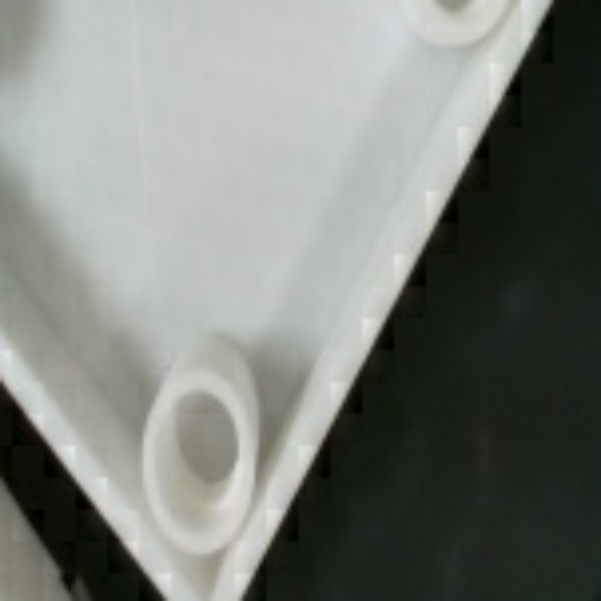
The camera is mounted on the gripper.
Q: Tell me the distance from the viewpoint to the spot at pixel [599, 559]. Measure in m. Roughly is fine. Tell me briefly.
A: About 0.23m.
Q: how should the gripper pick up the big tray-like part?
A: pinch it by a raised side wall
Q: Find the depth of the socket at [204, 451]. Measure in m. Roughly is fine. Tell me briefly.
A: Maybe 0.21m.
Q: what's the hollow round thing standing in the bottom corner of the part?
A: It's a short tube-like boss, open at the top.
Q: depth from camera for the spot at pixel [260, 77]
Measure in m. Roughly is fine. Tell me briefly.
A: 0.20m, roughly.
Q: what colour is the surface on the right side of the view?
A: It's a very dark, almost black colour.
